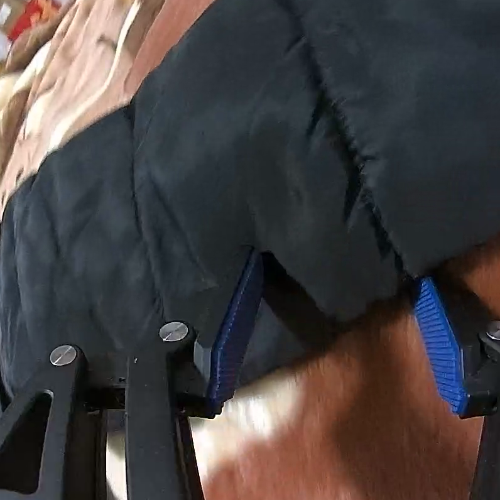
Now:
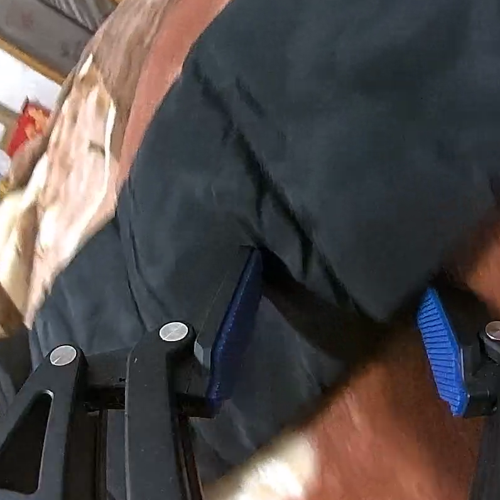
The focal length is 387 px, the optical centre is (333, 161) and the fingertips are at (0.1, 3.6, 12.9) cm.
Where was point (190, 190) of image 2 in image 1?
[231, 93]
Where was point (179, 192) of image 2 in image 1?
[219, 93]
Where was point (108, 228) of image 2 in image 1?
[116, 120]
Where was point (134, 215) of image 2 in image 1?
[157, 109]
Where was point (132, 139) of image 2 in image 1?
[162, 33]
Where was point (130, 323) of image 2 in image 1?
[125, 224]
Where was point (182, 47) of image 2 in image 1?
out of view
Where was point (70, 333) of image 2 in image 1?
[52, 223]
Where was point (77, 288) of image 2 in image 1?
[70, 176]
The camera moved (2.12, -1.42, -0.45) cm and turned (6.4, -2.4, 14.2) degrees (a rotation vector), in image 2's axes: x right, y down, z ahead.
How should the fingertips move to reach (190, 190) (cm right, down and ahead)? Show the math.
Same point in image 1: (231, 93)
Lens distortion: too large to triangulate
Depth by eye ≈ 13.9 cm
Right of the camera ≈ -5.4 cm
Down from the camera ≈ 1.1 cm
From the fingertips = (right, down, depth) - fingertips = (-5.4, 1.1, 13.9) - (0.1, 3.6, 12.9) = (-5.5, -2.5, 1.0) cm
Between the fingers? no
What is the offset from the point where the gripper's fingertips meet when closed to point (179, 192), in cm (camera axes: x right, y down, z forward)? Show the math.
Same point in image 1: (219, 93)
Lens distortion: small
Corrected for the turn = (219, 93) rotated by (-6.4, 2.4, -14.2) degrees = (230, 164)
Disparity in x = 230 - 179 = 51 px
Pixels from centre = 230 - 333 = -103 px
Depth = (focal length * move right - pixels from centre * move ahead) / disparity = (387 * 2.12 - (-103) * (-0.45)) / 51 = (820.44 - 46.35) / 51 = 774.09 / 51 = 15.2 cm
Right of the camera ≈ -6.4 cm
Down from the camera ≈ 1.3 cm
From the fingertips = (right, down, depth) - fingertips = (-6.4, 1.3, 15.2) - (0.1, 3.6, 12.9) = (-6.5, -2.3, 2.3) cm
Between the fingers? no
